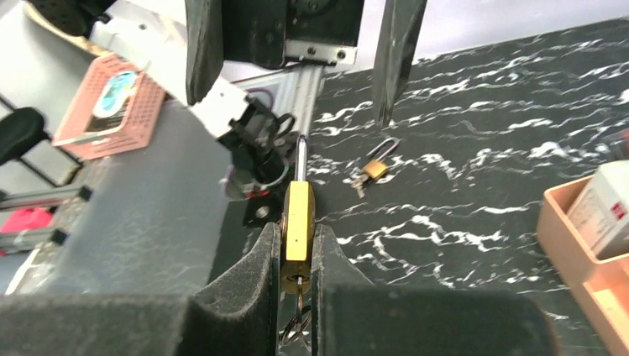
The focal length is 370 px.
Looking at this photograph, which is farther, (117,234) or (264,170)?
(117,234)

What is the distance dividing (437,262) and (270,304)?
0.395 m

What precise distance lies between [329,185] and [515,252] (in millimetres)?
275

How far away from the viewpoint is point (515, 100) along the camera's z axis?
21.75 inches

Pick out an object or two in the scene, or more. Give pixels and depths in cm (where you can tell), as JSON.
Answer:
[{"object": "small brass padlock", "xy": [298, 220], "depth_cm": 12.5}, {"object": "thin key", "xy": [300, 303]}, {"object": "black marbled tabletop", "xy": [484, 153], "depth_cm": 51.4}]

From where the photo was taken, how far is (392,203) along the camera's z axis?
1.694 feet

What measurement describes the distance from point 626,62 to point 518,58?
5.61 inches

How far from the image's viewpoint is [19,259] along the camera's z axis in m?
0.786

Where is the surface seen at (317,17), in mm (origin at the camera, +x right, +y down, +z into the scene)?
(2, -102, 234)

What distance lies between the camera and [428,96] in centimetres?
62.1

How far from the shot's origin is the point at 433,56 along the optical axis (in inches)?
26.86

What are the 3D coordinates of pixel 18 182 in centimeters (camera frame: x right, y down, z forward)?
(-151.6, 2.4, 186.4)

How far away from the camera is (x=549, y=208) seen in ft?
1.172

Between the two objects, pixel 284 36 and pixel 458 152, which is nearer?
pixel 284 36

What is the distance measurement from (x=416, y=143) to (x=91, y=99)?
818 mm

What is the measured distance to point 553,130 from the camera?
497 millimetres

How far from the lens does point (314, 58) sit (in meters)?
0.247
